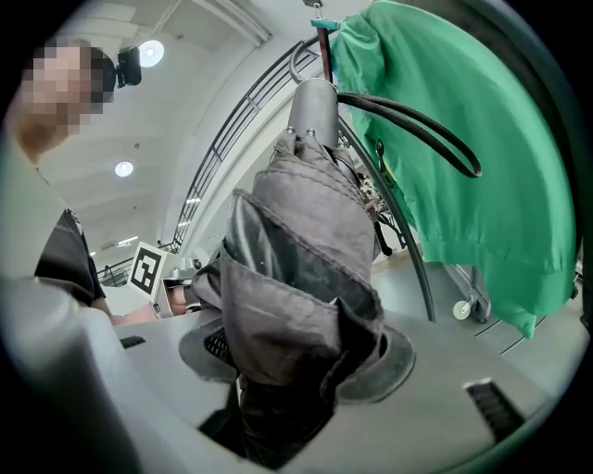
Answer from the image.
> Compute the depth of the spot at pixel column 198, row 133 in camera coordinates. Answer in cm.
Roughly 247.4 cm.
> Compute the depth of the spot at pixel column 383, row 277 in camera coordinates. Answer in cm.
Roughly 173.7 cm.
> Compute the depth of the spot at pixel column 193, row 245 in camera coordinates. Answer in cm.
Roughly 359.6 cm.
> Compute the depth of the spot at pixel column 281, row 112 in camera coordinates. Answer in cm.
Roughly 162.6 cm.
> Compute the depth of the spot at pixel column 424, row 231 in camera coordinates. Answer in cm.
Roughly 33.1 cm.
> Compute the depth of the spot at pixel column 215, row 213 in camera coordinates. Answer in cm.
Roughly 274.1 cm.
